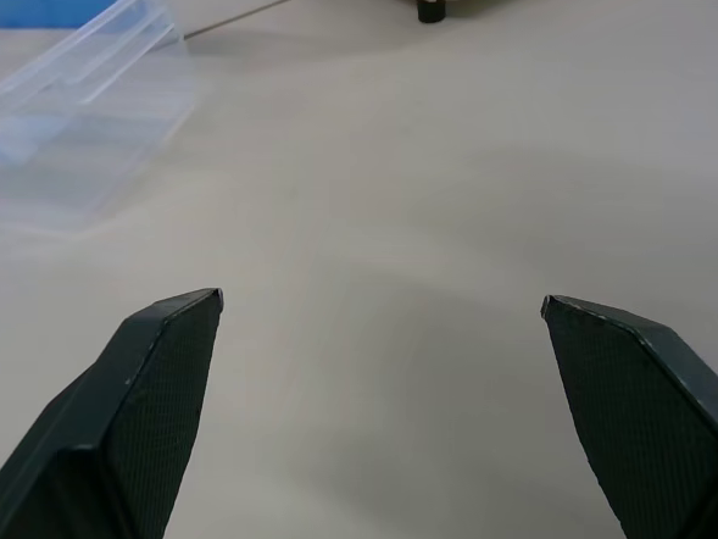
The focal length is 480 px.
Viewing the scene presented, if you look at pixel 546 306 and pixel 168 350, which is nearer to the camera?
pixel 168 350

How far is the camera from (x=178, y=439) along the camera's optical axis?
0.245 feet

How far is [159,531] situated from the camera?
69 millimetres

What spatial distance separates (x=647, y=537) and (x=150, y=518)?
0.231 ft

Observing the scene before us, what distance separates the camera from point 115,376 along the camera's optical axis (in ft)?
0.204

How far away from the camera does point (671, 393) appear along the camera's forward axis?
65 millimetres

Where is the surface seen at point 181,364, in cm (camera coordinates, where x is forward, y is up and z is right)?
(7.6, -1.5, -2.9)

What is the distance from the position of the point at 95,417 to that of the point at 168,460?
18 mm

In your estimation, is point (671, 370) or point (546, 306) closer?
point (671, 370)

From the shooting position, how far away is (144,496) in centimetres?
6.4

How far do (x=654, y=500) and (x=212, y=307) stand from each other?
0.079 meters

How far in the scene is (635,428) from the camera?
0.071 metres

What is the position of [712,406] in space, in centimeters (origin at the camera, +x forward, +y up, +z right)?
(6.1, -1.7, 4.5)

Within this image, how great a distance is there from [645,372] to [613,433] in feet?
0.042

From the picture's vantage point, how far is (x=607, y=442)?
0.077m

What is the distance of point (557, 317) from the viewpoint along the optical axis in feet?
0.321

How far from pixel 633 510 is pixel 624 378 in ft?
0.063

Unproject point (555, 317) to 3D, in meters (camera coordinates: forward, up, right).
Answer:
(0.098, -0.010, 0.040)

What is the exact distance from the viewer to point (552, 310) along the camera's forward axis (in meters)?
0.100

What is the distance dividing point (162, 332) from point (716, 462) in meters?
0.075
